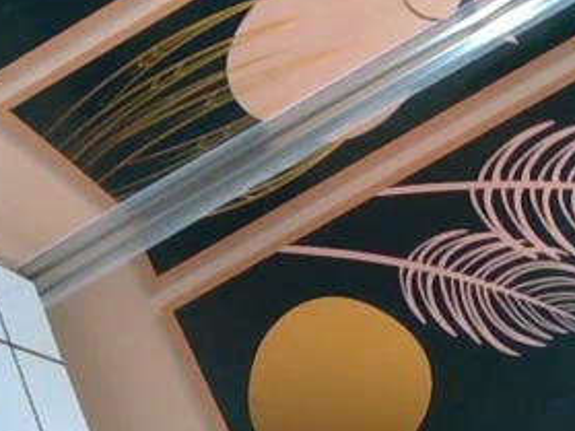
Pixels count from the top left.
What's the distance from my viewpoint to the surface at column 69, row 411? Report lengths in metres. 0.743 metres
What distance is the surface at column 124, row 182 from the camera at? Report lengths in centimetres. 83.7 centimetres
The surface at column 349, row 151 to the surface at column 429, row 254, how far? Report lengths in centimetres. 14.2 centimetres
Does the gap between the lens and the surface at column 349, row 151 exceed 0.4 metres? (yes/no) Yes
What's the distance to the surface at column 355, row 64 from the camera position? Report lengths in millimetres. 852 millimetres
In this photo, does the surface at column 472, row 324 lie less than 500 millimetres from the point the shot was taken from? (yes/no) No
